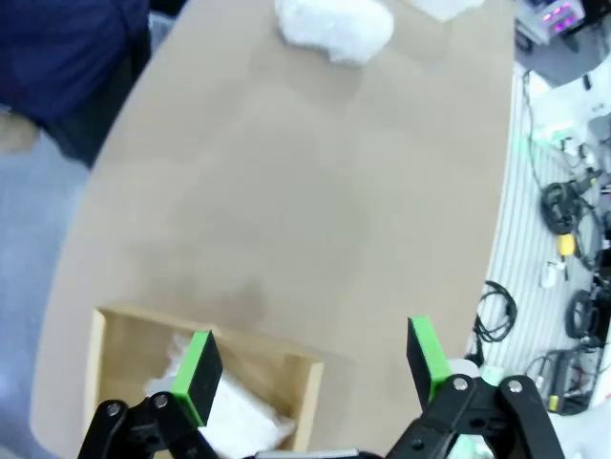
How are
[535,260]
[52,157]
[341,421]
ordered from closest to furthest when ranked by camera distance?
[341,421], [535,260], [52,157]

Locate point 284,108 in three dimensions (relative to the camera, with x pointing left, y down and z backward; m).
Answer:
(0.032, -0.172, -0.451)

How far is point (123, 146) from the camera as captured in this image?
390 millimetres

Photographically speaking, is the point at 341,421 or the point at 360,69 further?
the point at 360,69

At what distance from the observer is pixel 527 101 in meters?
0.778

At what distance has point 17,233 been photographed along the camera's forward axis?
1096 mm

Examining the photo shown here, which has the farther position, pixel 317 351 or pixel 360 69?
pixel 360 69

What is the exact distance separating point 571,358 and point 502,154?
62.5cm

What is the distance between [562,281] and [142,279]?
0.972m

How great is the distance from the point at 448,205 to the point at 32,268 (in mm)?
1480

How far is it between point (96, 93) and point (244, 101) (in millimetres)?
302

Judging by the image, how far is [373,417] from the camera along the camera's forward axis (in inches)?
17.61

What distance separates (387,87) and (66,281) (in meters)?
0.533

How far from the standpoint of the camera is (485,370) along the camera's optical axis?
2.139ft

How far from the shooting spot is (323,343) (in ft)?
1.440

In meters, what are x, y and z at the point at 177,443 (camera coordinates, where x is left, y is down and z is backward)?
(0.036, 0.057, -0.078)

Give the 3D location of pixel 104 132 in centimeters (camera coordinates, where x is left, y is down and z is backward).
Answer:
(42.3, -21.2, -61.1)

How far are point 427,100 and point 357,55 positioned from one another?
0.148 metres

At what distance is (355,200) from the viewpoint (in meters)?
0.468

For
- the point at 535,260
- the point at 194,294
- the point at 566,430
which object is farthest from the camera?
the point at 566,430

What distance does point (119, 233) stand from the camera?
383 millimetres

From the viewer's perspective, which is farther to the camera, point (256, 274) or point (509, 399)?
point (256, 274)

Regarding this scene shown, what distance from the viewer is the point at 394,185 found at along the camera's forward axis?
48.6cm
